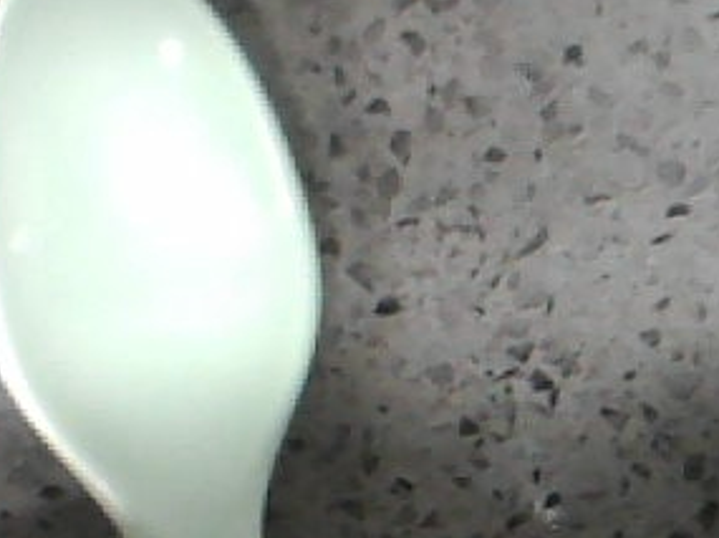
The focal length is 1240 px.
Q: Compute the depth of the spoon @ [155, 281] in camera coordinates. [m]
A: 0.119
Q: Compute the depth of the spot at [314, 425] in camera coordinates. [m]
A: 0.130
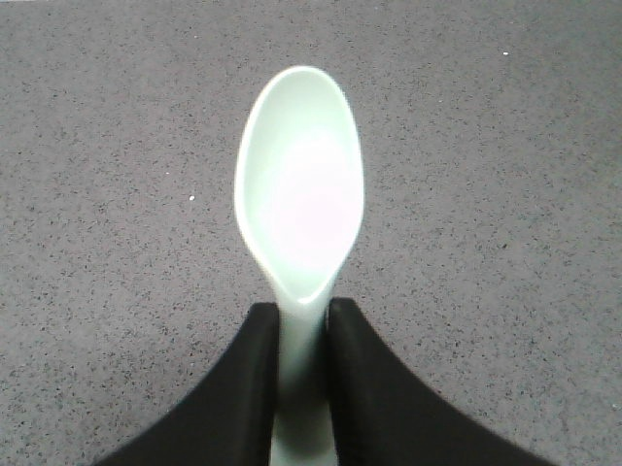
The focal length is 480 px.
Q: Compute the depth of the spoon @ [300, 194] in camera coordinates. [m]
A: 0.123
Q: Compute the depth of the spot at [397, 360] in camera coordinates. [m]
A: 0.087
